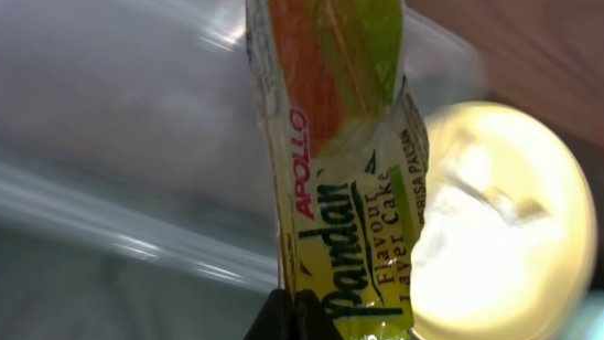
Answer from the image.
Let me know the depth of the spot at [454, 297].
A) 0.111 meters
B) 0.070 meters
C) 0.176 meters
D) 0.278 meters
D
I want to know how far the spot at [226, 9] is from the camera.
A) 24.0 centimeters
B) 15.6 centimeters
A
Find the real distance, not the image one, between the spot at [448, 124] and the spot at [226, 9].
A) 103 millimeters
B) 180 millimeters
B
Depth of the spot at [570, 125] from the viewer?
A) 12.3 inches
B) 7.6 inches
A
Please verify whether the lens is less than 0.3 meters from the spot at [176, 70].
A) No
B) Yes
B
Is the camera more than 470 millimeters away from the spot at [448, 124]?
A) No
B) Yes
A
